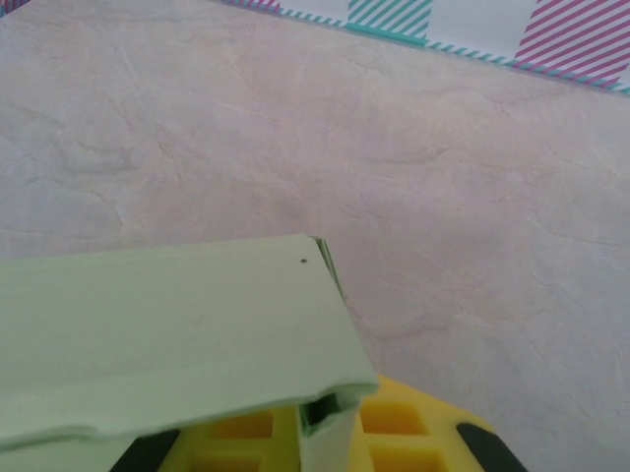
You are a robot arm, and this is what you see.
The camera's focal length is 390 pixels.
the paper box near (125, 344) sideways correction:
Left by 2.9 cm
